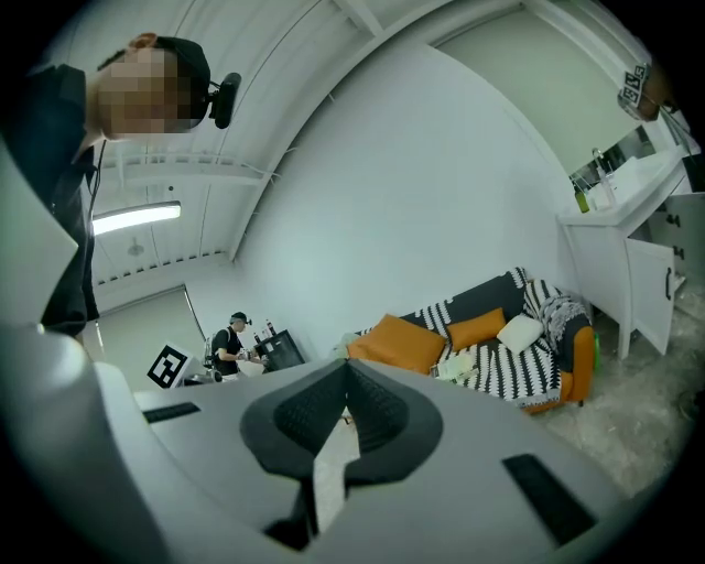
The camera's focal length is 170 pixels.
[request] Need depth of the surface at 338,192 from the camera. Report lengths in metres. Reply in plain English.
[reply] About 1.41 meters.
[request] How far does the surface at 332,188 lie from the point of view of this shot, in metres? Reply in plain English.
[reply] 1.44 meters.
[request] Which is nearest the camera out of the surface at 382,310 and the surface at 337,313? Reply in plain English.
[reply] The surface at 382,310 is closest.
